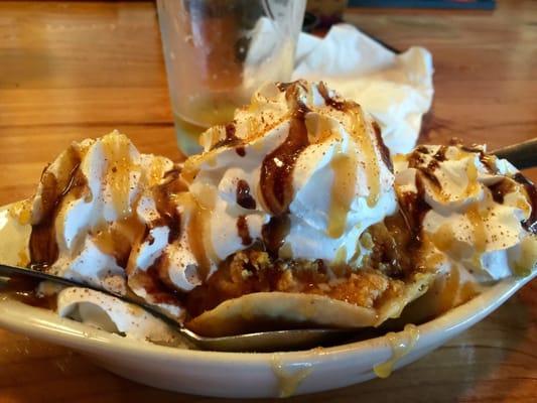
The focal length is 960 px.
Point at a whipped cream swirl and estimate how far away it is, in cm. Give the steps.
Position in the image: (292, 175)
Edges: (191, 191), (389, 161)
Size in pixels = √((389 − 191)² + (191 − 161)²) = 200 px
Actual size ≈ 7.5 cm
Depth = focal length × actual size / size in pixels = 960 × 7.5 / 200 = 36.0 cm
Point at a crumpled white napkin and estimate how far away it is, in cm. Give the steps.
Position in the image: (372, 80)
Edges: (301, 33), (423, 113)
Size in pixels = √((423 − 301)² + (113 − 33)²) = 146 px
Actual size ≈ 9.8 cm
Depth = focal length × actual size / size in pixels = 960 × 9.8 / 146 = 64.4 cm
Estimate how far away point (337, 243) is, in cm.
36.1
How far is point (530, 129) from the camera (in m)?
0.607
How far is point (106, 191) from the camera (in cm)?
36.5
